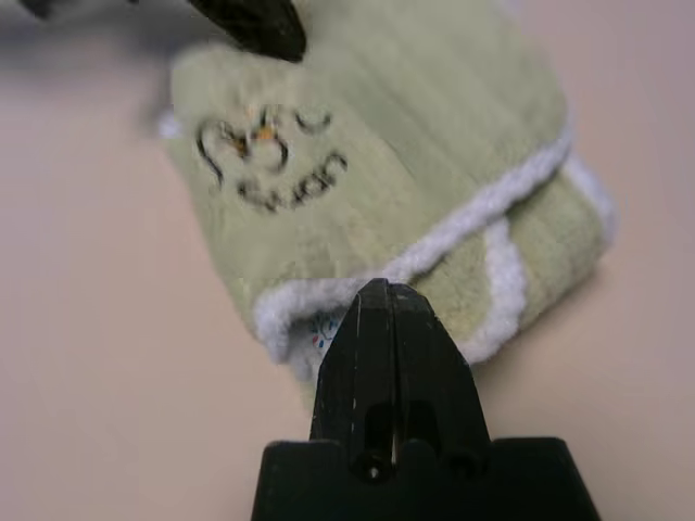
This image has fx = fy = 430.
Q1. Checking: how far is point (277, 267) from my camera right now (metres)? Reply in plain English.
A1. In this image, the depth of point (277, 267) is roughly 0.126 metres.

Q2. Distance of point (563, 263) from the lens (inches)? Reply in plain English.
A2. From the lens, point (563, 263) is about 4.9 inches away.

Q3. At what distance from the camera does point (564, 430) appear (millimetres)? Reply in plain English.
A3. The camera sees point (564, 430) at a depth of 137 millimetres.

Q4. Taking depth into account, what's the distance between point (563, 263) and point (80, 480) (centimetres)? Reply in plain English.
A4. Between point (563, 263) and point (80, 480), the distance is 15.8 centimetres.

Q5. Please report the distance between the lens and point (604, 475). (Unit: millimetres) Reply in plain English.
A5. From the lens, point (604, 475) is about 132 millimetres away.

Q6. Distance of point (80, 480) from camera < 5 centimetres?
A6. no

